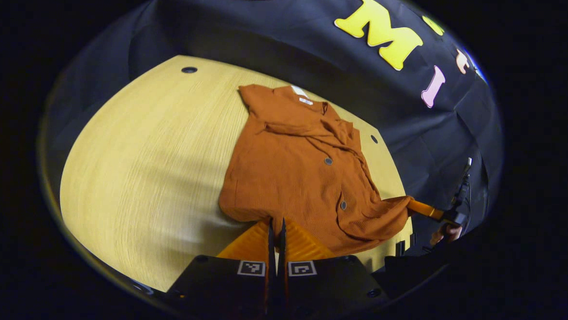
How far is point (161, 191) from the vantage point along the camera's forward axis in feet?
0.585

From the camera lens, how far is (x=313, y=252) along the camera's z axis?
0.082 m

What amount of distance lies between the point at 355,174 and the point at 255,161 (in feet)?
0.959

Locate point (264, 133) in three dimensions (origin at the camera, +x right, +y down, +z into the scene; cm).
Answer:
(-4.4, -6.9, 34.4)

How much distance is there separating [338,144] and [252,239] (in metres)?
0.400

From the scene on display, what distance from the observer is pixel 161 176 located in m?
0.190

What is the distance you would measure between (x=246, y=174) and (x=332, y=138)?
0.986 feet

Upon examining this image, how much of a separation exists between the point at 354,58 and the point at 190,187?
0.632 meters

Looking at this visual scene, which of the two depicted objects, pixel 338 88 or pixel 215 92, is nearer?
pixel 215 92

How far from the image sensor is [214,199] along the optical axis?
218 mm

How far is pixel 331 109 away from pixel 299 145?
0.283 metres

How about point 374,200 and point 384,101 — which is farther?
point 384,101

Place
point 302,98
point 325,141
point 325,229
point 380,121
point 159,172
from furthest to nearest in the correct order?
point 380,121 > point 302,98 > point 325,141 > point 325,229 > point 159,172

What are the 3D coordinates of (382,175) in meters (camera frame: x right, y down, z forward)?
(0.381, 0.067, 0.511)

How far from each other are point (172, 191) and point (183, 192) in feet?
0.063

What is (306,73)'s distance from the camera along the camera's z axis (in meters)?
0.483

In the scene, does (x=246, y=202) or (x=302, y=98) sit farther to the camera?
(x=302, y=98)

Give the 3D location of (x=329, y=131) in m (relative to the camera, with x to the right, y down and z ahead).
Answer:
(0.143, -0.098, 0.457)

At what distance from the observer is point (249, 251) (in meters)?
0.083

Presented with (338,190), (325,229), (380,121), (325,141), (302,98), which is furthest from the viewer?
(380,121)

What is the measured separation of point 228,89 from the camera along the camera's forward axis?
383 millimetres

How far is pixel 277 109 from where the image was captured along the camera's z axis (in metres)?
0.398

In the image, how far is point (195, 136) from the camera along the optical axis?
26.0 centimetres
